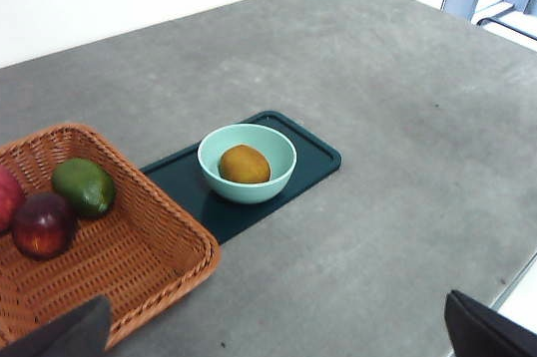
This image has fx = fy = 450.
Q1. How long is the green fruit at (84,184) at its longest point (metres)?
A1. Around 0.075 m

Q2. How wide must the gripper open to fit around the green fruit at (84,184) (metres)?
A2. Around 0.050 m

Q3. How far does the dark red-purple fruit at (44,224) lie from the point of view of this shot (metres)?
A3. Around 0.446 m

